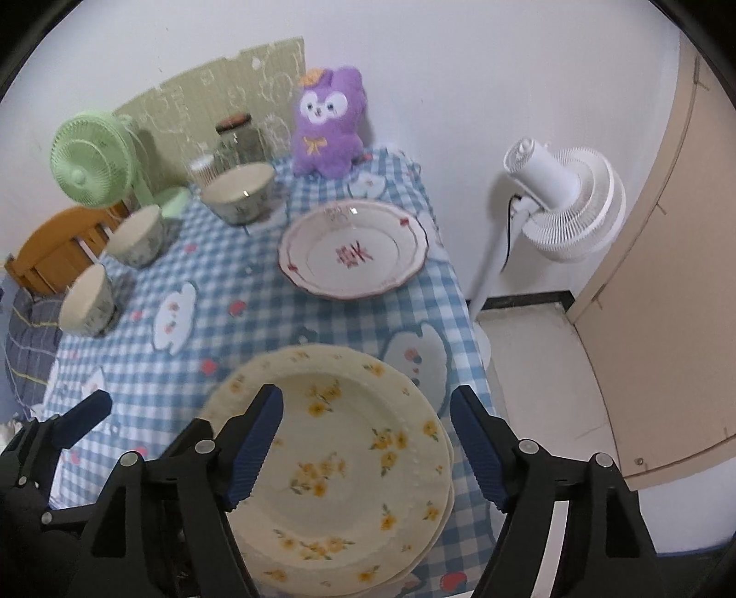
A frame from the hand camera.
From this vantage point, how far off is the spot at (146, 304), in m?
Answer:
0.333 m.
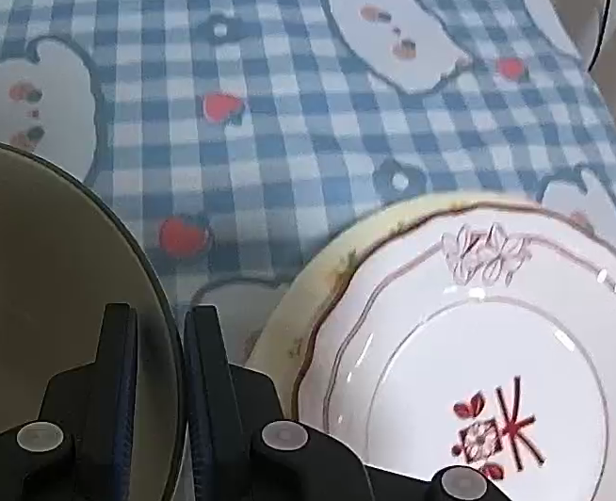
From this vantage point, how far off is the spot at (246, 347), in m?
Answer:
0.245 m.
